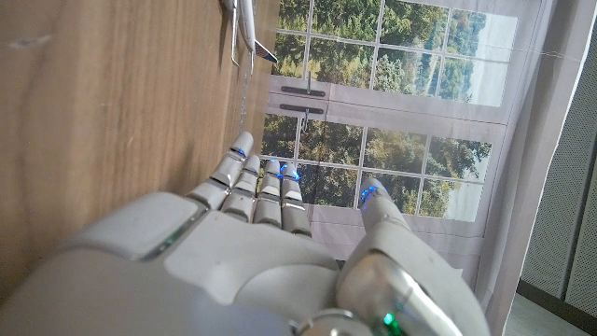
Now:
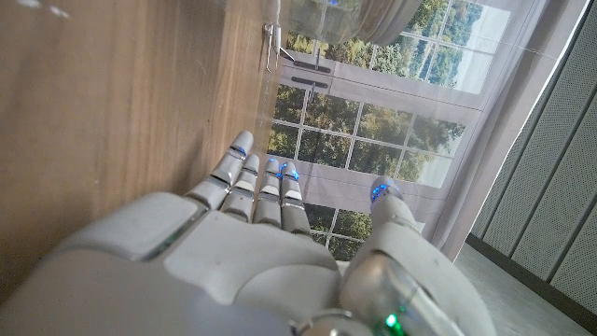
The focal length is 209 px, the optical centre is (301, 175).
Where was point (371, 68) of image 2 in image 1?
[372, 88]
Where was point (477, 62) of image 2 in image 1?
[490, 72]
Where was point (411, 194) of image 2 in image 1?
[439, 233]
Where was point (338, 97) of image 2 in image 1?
[336, 123]
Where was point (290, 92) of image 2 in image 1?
[279, 122]
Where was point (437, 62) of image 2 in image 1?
[445, 75]
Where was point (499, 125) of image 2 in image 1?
[531, 139]
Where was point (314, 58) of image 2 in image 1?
[305, 81]
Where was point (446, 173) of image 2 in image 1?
[478, 202]
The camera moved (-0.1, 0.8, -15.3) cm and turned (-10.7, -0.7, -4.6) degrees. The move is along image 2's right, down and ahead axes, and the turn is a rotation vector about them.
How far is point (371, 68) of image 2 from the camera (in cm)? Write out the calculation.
In image 1: (372, 88)
Lens distortion: small, but non-square pixels can throw off triangulation
Estimated depth ≈ 70.3 cm
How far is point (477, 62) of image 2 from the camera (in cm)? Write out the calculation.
In image 1: (490, 72)
Lens distortion: small, but non-square pixels can throw off triangulation
Estimated depth ≈ 69.9 cm
